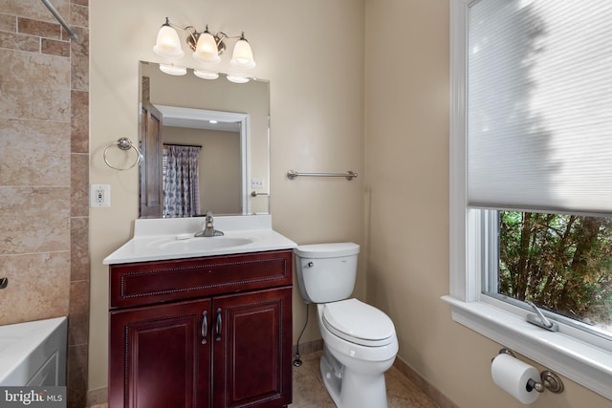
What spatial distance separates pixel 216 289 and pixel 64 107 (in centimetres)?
123

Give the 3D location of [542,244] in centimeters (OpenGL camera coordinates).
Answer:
(98, -17, -116)

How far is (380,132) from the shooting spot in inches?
77.4

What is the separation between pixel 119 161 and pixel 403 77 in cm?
172

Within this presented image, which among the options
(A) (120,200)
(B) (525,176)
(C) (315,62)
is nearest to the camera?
(B) (525,176)

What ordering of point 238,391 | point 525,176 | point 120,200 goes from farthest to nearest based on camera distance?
1. point 120,200
2. point 238,391
3. point 525,176

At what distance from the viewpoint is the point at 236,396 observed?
1.28 meters

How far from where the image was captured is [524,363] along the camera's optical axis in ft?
3.46

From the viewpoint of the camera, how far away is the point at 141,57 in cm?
156

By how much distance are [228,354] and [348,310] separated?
2.19 ft

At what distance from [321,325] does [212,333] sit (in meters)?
0.59

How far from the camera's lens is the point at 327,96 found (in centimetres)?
202

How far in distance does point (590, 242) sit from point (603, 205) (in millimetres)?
196

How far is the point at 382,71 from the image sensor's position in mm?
1935

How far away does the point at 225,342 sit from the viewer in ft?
4.12

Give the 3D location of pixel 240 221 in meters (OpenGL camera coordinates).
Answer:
(-0.42, -0.11, -1.79)

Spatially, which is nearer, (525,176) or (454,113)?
(525,176)

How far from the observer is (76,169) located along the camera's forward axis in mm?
1462

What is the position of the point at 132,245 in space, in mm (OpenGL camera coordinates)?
(-847, -201, -1369)

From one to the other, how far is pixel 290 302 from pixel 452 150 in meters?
1.10

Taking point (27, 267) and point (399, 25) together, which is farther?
point (399, 25)

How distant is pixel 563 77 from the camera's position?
98 cm
